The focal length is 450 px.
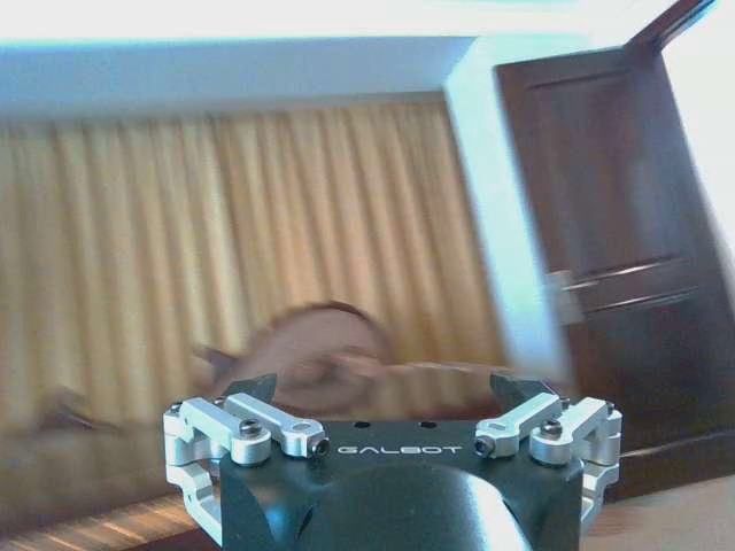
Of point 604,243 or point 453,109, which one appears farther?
point 453,109

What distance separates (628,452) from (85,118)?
304.4cm

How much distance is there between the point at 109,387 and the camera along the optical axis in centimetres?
226.5

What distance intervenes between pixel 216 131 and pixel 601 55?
6.747 ft

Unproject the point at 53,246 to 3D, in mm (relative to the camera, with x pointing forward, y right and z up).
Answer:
(2310, -1603, 167)

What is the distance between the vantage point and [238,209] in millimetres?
2574

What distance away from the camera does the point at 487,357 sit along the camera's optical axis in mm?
2715

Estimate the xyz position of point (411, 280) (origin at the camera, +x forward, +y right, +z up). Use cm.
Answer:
(276.7, 30.2, -1.4)

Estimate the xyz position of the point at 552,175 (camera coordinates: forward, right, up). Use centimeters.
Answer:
(200.4, 85.3, 46.4)

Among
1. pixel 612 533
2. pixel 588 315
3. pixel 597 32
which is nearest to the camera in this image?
pixel 612 533

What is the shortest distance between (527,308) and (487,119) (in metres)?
0.96

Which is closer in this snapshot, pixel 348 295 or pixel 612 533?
pixel 612 533

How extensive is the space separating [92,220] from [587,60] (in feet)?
8.56

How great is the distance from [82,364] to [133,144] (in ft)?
4.00

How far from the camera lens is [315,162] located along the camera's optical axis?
9.061 feet

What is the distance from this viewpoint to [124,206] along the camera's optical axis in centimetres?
242.4

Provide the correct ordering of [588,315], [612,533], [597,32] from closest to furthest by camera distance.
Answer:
[612,533], [588,315], [597,32]

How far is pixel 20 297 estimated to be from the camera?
2237 millimetres

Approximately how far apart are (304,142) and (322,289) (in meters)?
0.92

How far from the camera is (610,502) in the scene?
174.9cm

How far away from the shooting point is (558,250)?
1.96 metres

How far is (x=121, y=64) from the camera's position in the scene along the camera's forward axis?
195.5cm

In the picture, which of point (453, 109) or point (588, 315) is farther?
point (453, 109)
